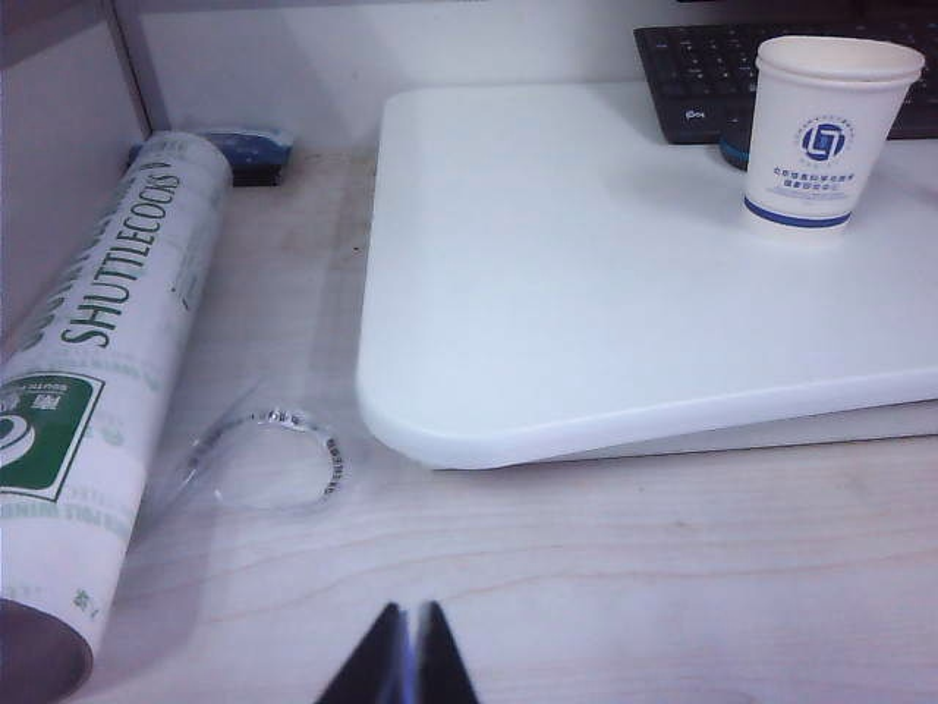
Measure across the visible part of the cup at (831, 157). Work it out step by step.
Physical size ≈ 9.6 cm
Endpoints: (825, 232), (842, 38)
Size in pixels = √((842 - 825)² + (232 - 38)²) = 195 px
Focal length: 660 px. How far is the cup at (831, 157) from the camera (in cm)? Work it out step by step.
Distance = focal length × physical size / size in pixels = 660 × 9.6 / 195 = 32.5 cm
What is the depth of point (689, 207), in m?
0.398
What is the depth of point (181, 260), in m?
0.362
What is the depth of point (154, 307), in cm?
32.1
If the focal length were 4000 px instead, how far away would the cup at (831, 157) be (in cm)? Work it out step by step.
Distance = focal length × physical size / size in pixels = 4000 × 9.6 / 195 = 196.9 cm
